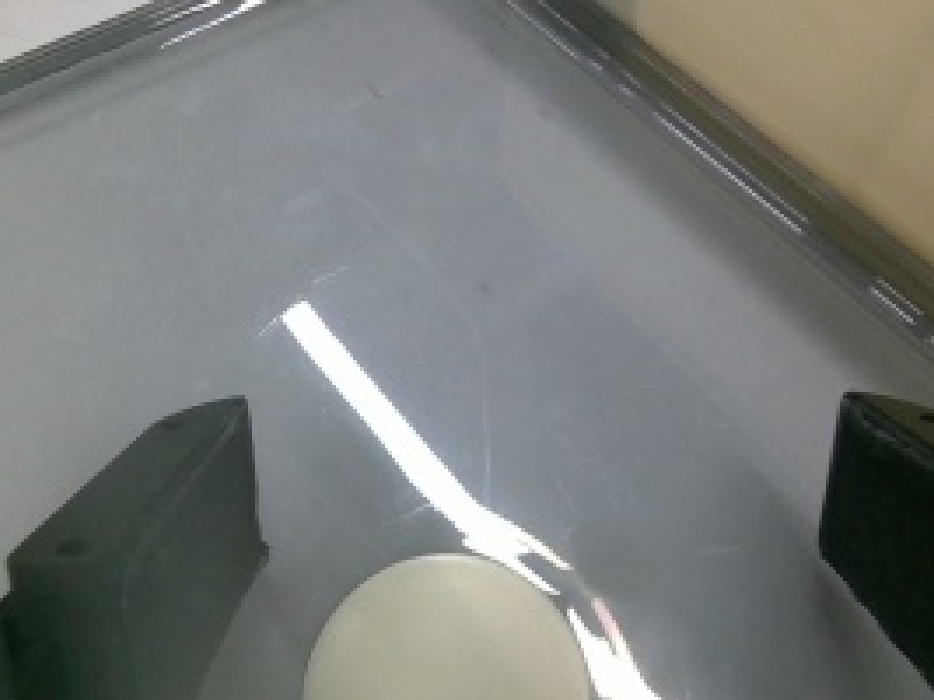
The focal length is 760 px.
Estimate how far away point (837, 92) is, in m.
0.126
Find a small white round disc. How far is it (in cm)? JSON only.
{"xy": [446, 684], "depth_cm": 9.5}
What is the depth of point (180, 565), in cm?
6.4
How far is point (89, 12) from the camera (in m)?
0.168
